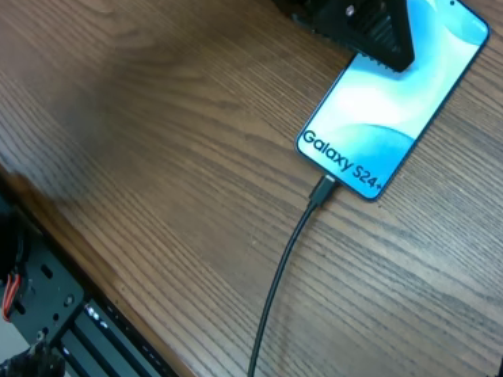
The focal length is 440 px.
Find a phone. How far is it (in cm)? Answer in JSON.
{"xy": [380, 105], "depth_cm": 33.4}
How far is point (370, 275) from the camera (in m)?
0.326
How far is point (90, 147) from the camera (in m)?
0.419
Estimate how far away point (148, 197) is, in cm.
39.1
